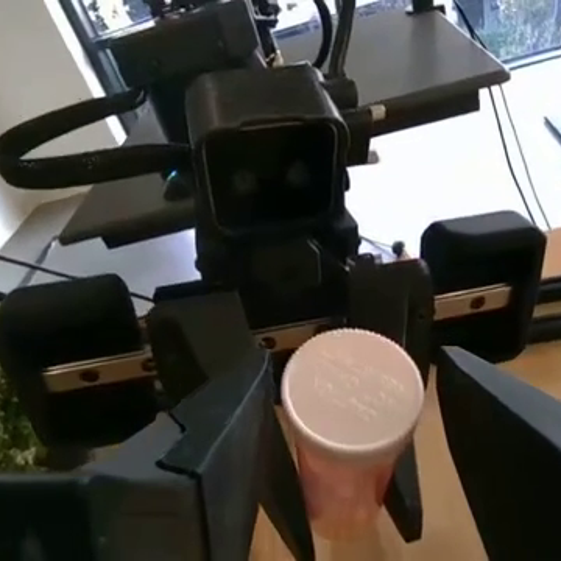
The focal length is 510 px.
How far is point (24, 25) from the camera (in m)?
2.929
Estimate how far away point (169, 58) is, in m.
0.198
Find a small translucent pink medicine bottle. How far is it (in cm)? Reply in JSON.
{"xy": [352, 384], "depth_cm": 9.4}
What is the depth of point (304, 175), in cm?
17.1
